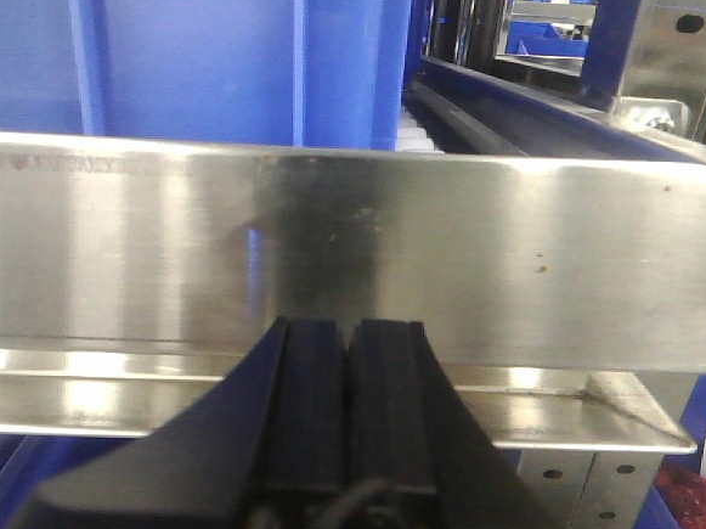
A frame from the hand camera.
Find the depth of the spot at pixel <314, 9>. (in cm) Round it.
16 cm
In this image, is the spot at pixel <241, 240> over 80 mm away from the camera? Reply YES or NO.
YES
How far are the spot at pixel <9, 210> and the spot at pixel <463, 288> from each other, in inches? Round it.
5 in
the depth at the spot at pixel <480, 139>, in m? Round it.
0.37 m
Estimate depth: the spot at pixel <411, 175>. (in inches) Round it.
6 in
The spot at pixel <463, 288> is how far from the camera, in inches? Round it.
7 in
